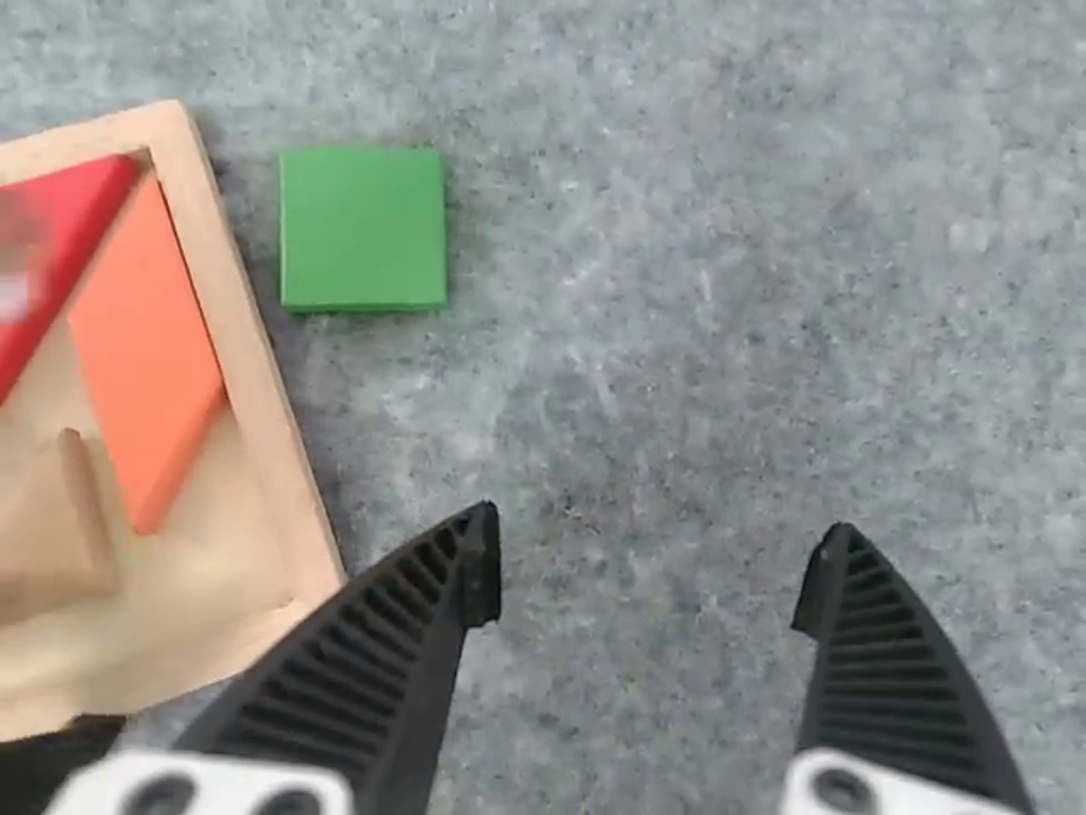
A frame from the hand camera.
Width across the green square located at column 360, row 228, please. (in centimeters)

4 centimeters

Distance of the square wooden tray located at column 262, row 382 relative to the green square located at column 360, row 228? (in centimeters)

4 centimeters

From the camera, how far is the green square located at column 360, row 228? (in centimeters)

17 centimeters

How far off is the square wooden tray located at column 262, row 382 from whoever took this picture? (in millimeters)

163 millimeters

